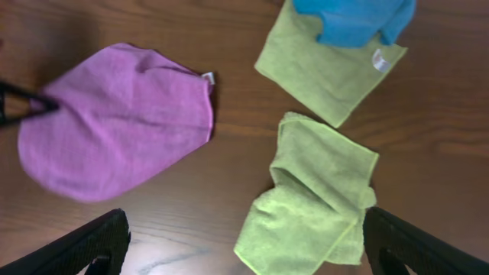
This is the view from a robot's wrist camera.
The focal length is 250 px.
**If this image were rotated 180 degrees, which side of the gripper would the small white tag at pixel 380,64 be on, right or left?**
left

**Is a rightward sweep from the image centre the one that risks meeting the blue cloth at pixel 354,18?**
yes

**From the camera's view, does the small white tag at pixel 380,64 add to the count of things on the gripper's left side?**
no

